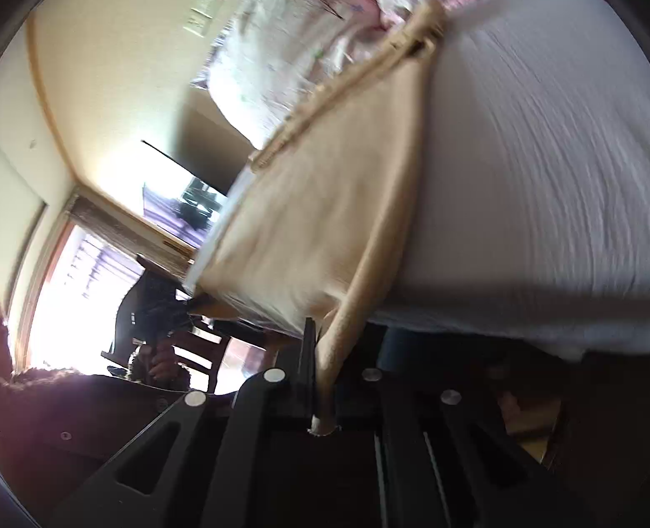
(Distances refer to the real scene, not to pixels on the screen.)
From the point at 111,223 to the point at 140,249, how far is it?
55.6 cm

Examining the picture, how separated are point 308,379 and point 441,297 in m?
0.051

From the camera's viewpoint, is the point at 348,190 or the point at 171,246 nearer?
the point at 348,190

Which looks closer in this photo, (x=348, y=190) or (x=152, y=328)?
(x=348, y=190)

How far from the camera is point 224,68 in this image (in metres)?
0.481

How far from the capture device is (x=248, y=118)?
58.5cm

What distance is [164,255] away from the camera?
3014 mm

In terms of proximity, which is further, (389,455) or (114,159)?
(114,159)

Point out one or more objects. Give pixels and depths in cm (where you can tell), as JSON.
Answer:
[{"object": "wall TV", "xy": [181, 208]}, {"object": "bright window", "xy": [73, 290]}, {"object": "garment", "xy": [323, 208], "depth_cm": 15.9}]

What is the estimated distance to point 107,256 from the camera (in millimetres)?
3417

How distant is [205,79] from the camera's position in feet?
2.043

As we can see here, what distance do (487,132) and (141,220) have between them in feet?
11.334

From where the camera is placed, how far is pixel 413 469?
1.62 inches

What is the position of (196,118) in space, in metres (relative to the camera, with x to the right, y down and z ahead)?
(-0.538, -0.612, 0.854)

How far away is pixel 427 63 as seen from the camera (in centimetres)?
14.9

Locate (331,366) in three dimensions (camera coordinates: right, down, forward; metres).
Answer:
(0.002, 0.034, 0.081)

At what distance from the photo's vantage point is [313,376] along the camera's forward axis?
81 millimetres

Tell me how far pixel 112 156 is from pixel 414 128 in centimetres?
205.8
